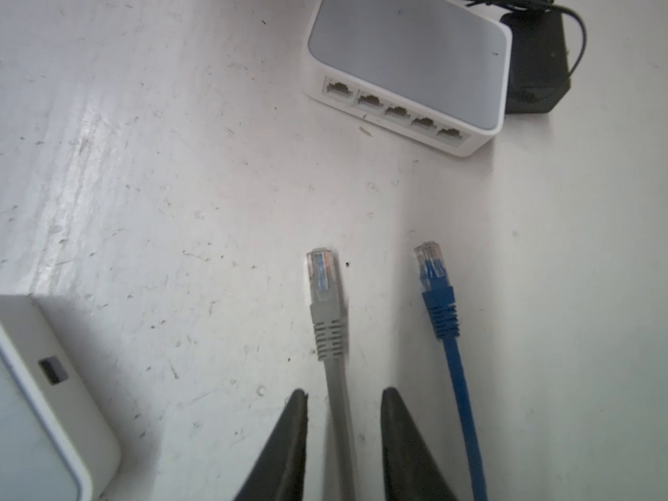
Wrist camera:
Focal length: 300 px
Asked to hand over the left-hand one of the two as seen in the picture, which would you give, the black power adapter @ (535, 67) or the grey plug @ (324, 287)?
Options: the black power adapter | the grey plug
the grey plug

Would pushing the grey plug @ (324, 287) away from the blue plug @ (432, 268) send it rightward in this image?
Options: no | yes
no

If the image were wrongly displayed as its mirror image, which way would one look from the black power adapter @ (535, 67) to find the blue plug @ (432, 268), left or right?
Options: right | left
right

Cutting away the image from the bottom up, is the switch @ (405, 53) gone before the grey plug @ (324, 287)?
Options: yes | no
no

